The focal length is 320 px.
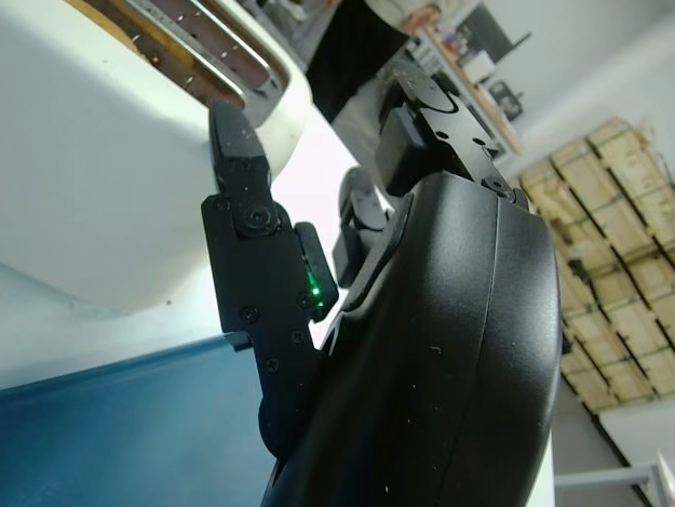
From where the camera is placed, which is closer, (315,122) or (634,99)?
(315,122)

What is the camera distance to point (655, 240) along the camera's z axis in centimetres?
212.9

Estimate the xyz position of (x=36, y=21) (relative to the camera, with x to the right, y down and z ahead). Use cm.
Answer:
(-8.6, -6.7, 8.5)

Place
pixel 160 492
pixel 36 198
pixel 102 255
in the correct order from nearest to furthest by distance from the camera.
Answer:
1. pixel 36 198
2. pixel 102 255
3. pixel 160 492

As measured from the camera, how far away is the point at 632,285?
223.1 cm

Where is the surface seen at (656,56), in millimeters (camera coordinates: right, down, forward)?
(2211, -1362, 2187)

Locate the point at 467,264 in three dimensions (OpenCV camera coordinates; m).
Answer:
(0.025, 0.002, 0.065)

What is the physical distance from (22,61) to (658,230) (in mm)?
2974

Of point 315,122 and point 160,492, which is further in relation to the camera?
point 315,122

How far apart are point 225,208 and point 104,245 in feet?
0.363

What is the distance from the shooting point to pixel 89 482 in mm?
160

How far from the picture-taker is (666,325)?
217.7 centimetres

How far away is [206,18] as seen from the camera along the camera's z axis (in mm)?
162

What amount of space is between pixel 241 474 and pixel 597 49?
3.406 meters

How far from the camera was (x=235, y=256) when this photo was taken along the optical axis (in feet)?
0.248

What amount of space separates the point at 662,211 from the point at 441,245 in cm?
290.8

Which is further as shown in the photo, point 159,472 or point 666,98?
point 666,98

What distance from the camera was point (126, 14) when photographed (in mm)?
132

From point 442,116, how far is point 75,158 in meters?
0.130

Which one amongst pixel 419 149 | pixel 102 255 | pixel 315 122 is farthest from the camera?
pixel 315 122

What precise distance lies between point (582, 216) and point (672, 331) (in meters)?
0.947

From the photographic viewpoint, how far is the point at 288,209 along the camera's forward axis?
371mm

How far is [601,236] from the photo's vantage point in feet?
7.421
